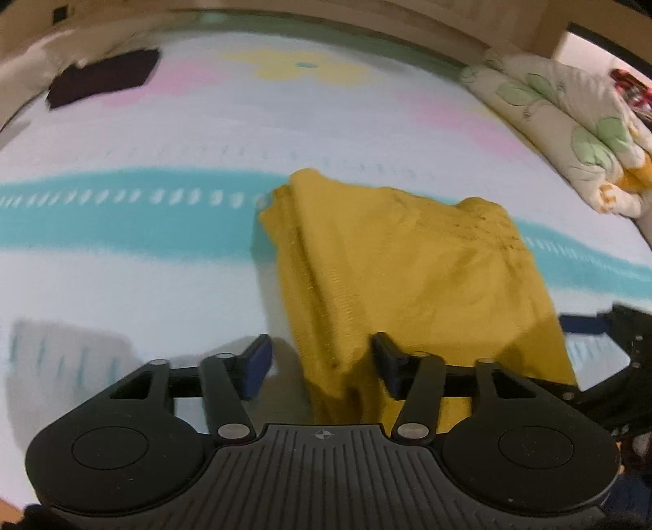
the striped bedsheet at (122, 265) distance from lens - 15.5 centimetres
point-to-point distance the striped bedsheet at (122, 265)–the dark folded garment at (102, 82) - 39.7 centimetres
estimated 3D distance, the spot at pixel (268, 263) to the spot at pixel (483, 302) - 13.3 centimetres
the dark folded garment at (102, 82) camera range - 30.4 centimetres
